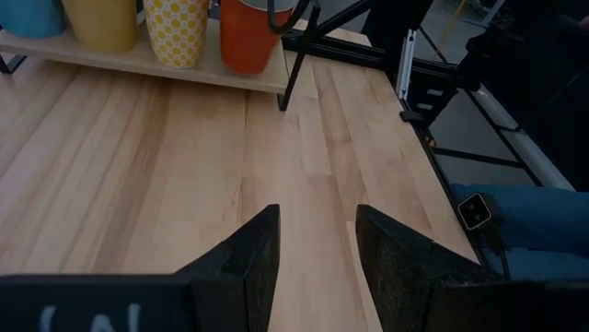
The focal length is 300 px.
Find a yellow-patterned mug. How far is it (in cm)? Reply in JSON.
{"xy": [175, 17], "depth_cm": 38.3}
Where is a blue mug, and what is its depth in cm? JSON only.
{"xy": [31, 17], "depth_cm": 39.0}
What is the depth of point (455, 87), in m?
0.780
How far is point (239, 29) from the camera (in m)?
0.404
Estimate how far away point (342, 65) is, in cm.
69.5
